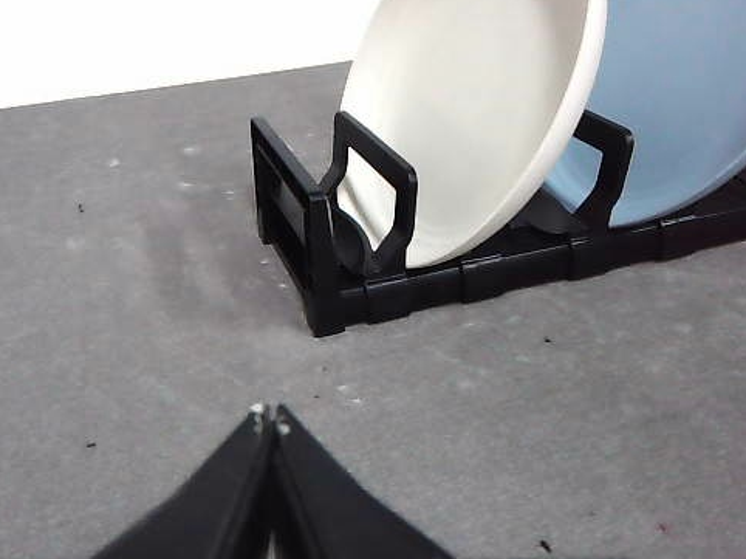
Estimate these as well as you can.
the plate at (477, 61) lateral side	Right.
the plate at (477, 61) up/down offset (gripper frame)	Up by 5.2 centimetres.
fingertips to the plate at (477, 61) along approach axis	29.6 centimetres.
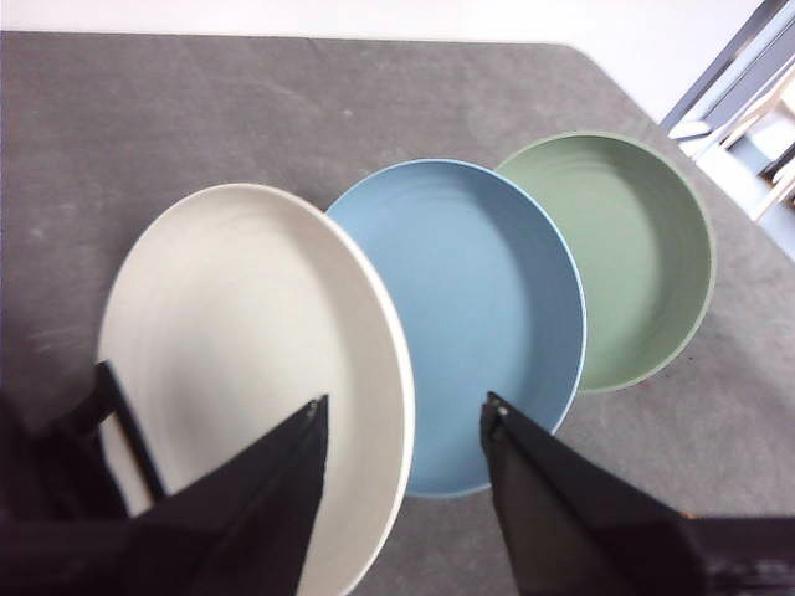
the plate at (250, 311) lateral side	Left.
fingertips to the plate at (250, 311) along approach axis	16.7 centimetres.
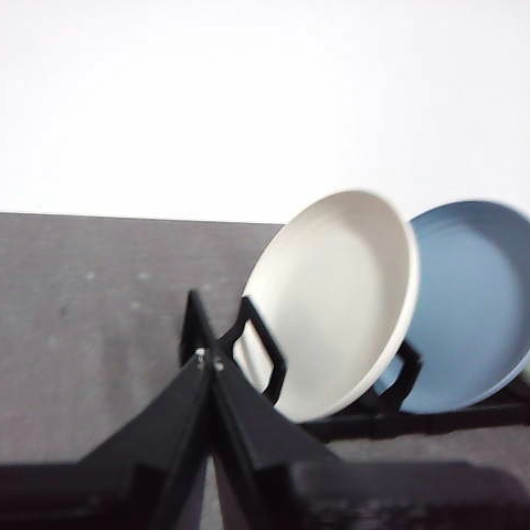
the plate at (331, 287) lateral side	Right.
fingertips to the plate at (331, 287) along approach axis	30.0 centimetres.
